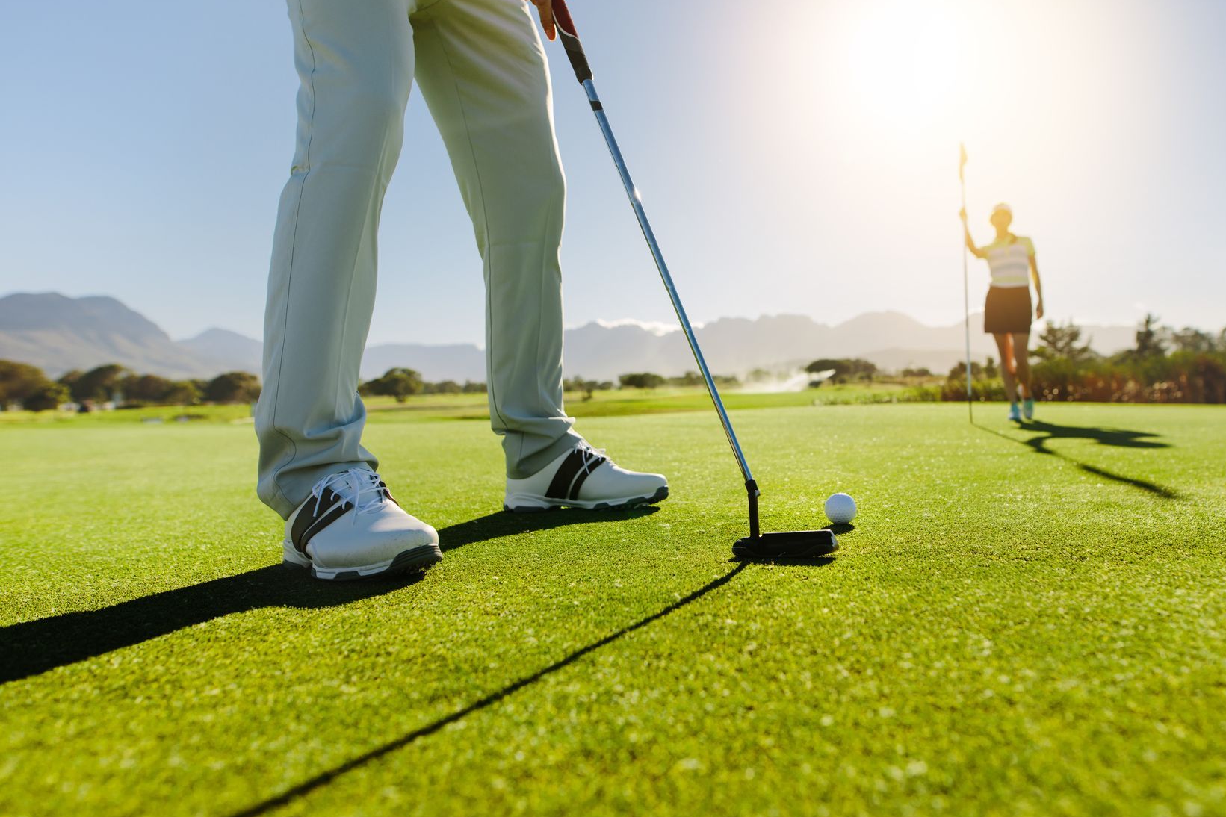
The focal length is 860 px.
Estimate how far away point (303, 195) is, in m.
1.140
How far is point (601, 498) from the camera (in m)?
1.466
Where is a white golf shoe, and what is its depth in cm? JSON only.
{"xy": [583, 485], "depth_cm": 147.1}
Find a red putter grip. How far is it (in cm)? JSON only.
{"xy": [570, 36], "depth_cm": 142.3}
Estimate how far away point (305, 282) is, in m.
1.136
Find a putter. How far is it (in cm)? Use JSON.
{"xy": [753, 540], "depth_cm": 109.1}
